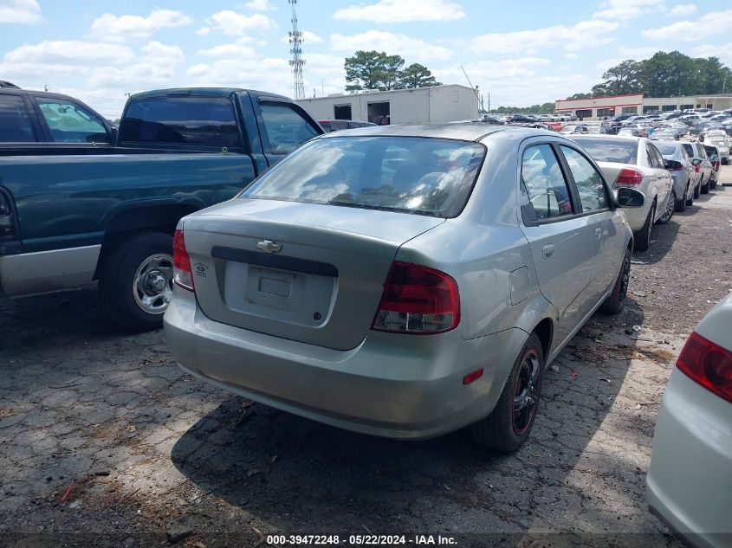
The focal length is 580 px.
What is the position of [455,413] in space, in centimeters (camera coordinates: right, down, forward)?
(39, 61, 252)

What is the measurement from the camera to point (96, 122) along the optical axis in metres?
7.58

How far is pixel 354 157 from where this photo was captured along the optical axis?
3.42 metres

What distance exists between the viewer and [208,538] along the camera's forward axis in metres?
2.47

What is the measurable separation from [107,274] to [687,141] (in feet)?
52.8

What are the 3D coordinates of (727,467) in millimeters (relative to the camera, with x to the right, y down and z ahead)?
(1112, 597, 1775)

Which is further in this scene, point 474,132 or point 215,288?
point 474,132

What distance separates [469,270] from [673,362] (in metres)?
2.84

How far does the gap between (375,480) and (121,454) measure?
54.2 inches

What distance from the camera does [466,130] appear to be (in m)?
3.49

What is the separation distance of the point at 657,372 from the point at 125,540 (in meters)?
3.73

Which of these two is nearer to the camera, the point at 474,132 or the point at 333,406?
the point at 333,406

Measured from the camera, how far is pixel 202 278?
9.64 ft

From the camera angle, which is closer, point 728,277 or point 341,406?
point 341,406

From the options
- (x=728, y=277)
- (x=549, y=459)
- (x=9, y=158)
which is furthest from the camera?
(x=728, y=277)

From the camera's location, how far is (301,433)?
333 centimetres

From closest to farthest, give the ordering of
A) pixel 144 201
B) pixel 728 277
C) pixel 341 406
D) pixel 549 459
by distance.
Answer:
pixel 341 406
pixel 549 459
pixel 144 201
pixel 728 277

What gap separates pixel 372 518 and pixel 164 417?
154 centimetres

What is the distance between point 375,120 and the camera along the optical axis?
37.8m

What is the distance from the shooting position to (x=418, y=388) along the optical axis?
2375mm

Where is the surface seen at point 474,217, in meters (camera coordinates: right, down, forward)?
(0.52, -0.27, 2.76)

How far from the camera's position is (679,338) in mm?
5062

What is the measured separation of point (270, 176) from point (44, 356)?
2.38 metres
